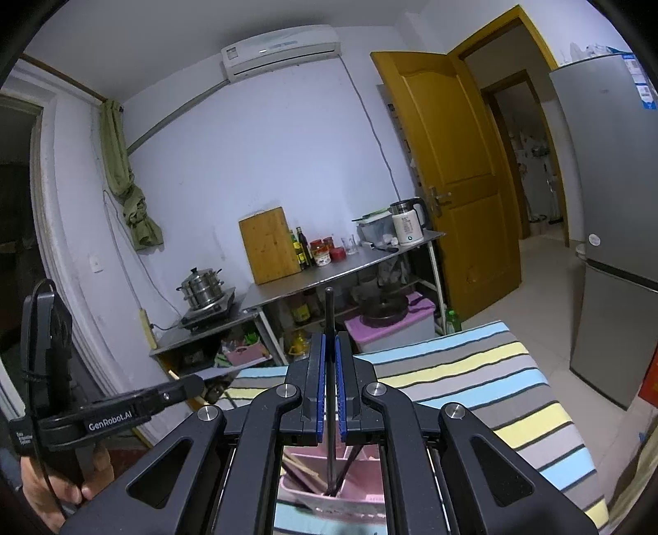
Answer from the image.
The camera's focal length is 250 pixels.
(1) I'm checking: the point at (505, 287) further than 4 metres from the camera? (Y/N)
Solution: N
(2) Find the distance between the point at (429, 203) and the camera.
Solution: about 1.40 metres
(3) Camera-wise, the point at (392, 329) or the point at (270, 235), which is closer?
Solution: the point at (392, 329)
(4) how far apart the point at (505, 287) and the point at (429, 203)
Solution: about 1.00 metres
